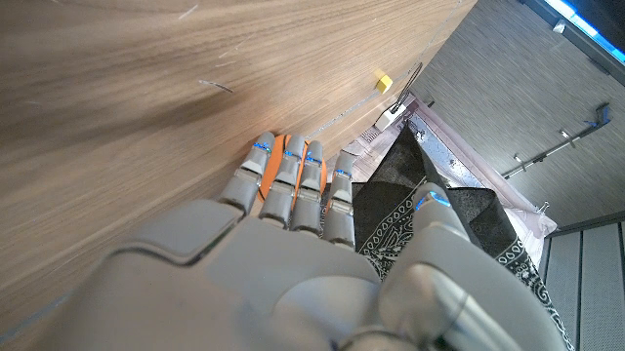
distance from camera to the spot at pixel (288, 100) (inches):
11
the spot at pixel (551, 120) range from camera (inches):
62
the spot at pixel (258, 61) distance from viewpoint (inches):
8
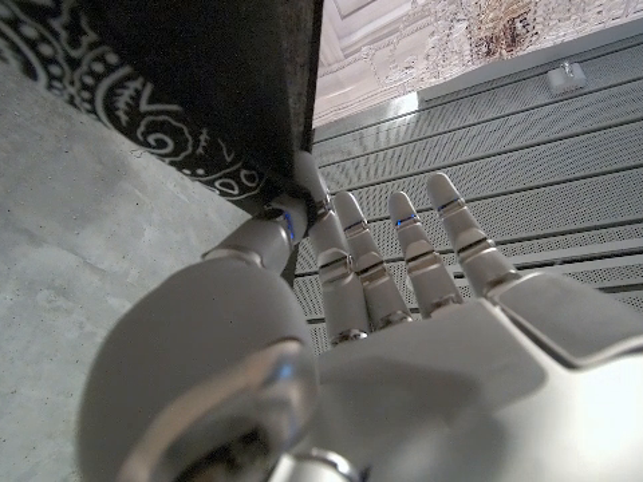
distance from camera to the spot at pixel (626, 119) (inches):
40
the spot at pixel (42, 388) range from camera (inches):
23
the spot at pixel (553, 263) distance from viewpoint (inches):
36
